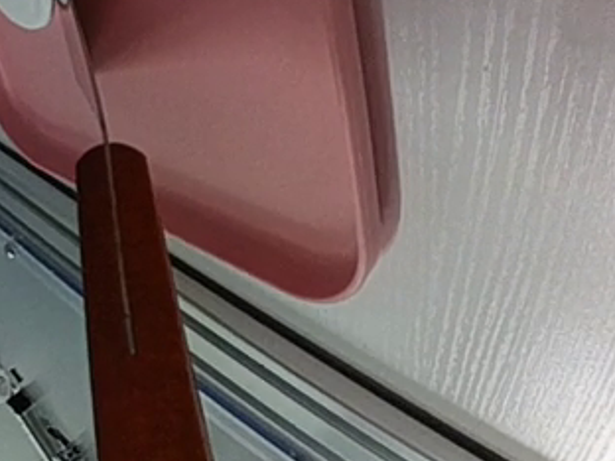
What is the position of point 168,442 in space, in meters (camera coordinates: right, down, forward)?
(-0.018, 0.028, 0.085)

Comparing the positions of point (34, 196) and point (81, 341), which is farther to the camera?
point (81, 341)

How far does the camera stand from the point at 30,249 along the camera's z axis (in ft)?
1.280

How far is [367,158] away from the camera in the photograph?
0.545 ft

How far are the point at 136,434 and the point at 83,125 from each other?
0.205 metres

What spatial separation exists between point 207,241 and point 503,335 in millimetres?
110

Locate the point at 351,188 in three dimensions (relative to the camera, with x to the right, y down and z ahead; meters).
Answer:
(0.012, -0.011, 0.177)

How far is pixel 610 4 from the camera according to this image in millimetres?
107

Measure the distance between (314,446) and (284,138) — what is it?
14.2cm

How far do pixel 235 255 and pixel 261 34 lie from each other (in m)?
0.086

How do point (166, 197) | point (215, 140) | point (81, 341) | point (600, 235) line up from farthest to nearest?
point (81, 341) → point (166, 197) → point (215, 140) → point (600, 235)

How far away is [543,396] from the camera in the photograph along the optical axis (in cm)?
17.8

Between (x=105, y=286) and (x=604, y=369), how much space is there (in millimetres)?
121

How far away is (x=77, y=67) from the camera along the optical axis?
236 mm

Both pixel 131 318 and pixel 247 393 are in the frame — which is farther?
pixel 247 393

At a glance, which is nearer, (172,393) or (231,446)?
(172,393)

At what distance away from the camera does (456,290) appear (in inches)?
7.02

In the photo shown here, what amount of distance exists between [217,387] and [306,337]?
7.6 centimetres

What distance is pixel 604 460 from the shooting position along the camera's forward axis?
0.175m

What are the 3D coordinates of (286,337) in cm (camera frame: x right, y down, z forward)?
(-0.8, 4.1, 26.0)

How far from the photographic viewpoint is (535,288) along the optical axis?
15.9 centimetres

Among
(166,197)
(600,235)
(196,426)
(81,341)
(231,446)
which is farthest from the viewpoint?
(81,341)

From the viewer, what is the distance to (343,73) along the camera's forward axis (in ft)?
0.497
